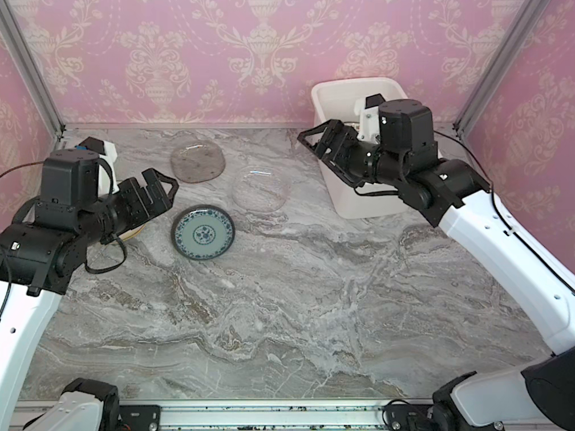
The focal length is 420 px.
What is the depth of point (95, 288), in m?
0.928
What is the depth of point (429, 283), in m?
0.937
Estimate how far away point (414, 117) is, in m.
0.552
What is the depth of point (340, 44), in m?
1.063
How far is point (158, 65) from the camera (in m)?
1.114
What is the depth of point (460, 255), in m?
0.976
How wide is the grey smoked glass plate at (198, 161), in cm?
15.4
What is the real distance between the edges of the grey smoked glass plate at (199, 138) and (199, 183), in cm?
13.2
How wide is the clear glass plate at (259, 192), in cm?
12.9
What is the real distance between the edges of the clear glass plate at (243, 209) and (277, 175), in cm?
13.2
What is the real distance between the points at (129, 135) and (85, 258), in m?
0.767
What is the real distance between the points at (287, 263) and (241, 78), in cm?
50.5
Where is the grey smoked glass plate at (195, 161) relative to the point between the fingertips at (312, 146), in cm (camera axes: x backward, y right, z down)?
-39.4, -24.9, 2.1
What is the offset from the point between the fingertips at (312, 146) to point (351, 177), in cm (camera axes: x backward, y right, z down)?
7.3, 5.1, 5.3
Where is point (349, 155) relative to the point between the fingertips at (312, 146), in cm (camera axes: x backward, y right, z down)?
9.8, 4.1, 1.9
